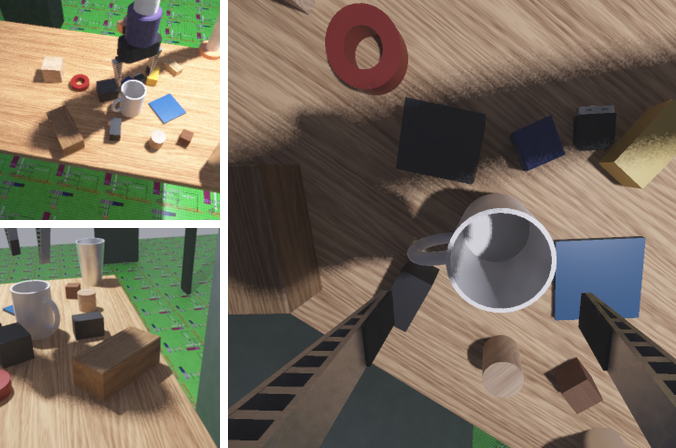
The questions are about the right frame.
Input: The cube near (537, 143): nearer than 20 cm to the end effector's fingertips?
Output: yes
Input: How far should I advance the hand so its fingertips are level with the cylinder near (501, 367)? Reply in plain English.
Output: Ignoring sideways offset, the cylinder near (501, 367) is ahead of the fingertips along the gripper's pointing direction by 10 cm.
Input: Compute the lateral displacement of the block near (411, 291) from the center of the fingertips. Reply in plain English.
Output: Relative to the jaws, the side-to-side position of the block near (411, 291) is 7 cm to the left.
